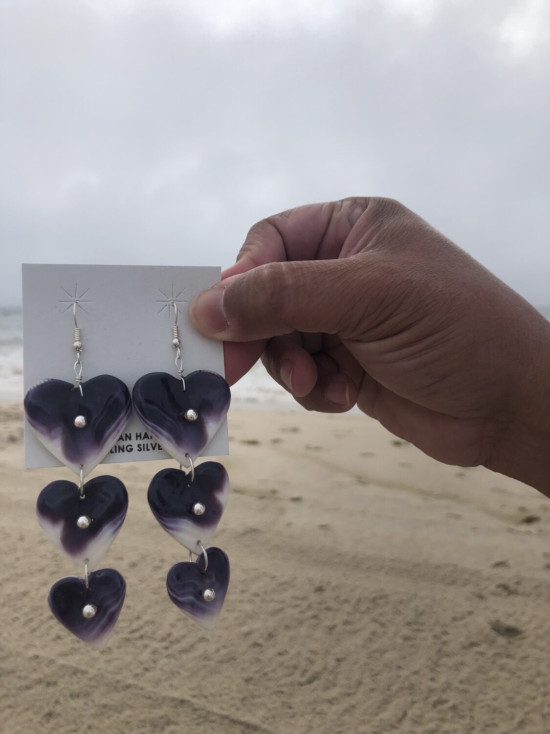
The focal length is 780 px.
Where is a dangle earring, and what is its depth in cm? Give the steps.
Position in the image: (83, 503)
Opposite edges: (65, 291), (92, 644)
Size in pixels = √((92 - 65)² + (644 - 291)²) = 354 px
True size ≈ 9.4 cm
Depth = focal length · true size / size in pixels = 780 · 9.4 / 354 = 20.7 cm
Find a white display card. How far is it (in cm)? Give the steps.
Position in the image: (114, 337)
Opposite edges: (23, 307), (224, 373)
Size in pixels = √((224 - 23)² + (373 - 307)²) = 212 px
True size ≈ 6.0 cm
Depth = focal length · true size / size in pixels = 780 · 6.0 / 212 = 22.1 cm
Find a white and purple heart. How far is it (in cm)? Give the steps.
Position in the image: (89, 415)
Opposite edges: (29, 422), (130, 414)
Size in pixels = √((130 - 29)² + (422 - 414)²) = 101 px
True size ≈ 2.7 cm
Depth = focal length · true size / size in pixels = 780 · 2.7 / 101 = 20.9 cm
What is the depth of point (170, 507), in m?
0.210
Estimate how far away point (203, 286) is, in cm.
22.6
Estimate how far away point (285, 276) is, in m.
0.239
